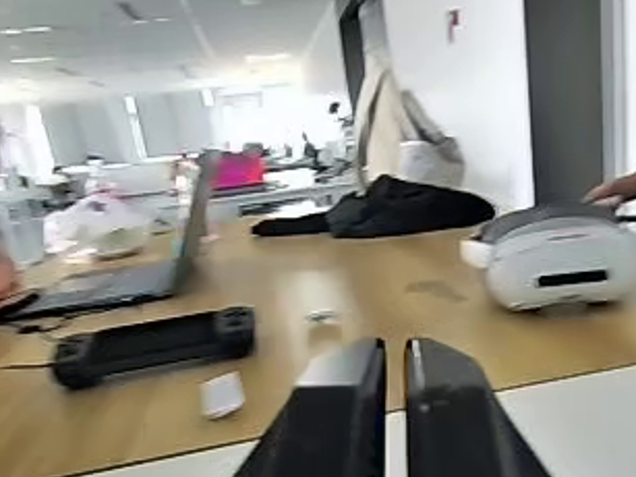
What distance is the spot at pixel (146, 401) from the camera at?
=> 578 mm
Say the depth of the spot at pixel (108, 235).
=> 1523 mm
Which one is deeper in the image, the spot at pixel (183, 334) or the spot at pixel (558, 397)?
=> The spot at pixel (183, 334)
The spot at pixel (392, 314) and the spot at pixel (108, 235): distance?
=> 963 mm
How long would a straight line from the spot at pixel (299, 251) to the spot at pixel (146, 401) be?
=> 682 mm
please estimate depth for the spot at pixel (392, 314)
=> 740 mm
Which is at less depth: the spot at pixel (431, 262) or the spot at pixel (299, 251)?
=> The spot at pixel (431, 262)
